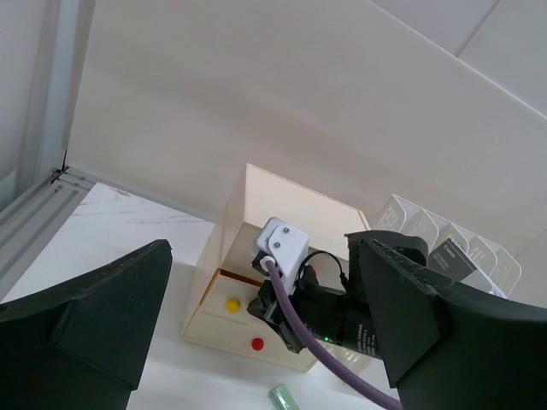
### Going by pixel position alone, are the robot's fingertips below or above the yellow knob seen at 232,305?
above

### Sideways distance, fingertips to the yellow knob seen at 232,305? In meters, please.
left 0.054 m

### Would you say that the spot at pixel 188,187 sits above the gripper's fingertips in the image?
yes

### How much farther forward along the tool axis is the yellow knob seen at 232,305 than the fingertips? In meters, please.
around 0.108 m

